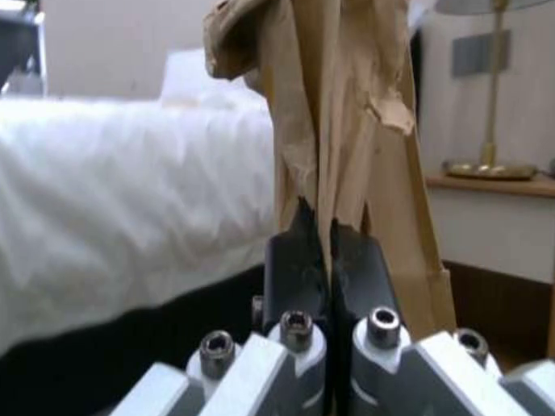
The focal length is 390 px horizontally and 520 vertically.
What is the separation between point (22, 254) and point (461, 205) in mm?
935

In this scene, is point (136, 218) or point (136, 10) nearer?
point (136, 218)

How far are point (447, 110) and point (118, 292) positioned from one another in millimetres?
1176

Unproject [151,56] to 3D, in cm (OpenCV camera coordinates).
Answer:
(-75.4, -67.6, 236.5)

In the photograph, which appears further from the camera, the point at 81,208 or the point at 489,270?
the point at 489,270

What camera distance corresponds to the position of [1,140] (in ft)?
1.554

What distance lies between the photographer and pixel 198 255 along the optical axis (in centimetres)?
67.1

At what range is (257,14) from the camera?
0.142m

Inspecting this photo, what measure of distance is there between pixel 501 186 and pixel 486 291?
0.357 m

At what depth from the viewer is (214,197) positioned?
695 mm

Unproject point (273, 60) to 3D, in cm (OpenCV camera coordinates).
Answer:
(-0.2, -3.9, 13.9)

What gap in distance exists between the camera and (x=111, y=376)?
24.52 inches

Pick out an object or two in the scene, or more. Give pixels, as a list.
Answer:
- brown paper (331, 58)

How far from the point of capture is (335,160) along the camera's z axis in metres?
0.132

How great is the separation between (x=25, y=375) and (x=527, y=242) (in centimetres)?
99.9

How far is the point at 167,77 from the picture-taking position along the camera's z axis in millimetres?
2122

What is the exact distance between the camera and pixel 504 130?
4.055ft

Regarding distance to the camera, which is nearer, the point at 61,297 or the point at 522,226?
the point at 61,297
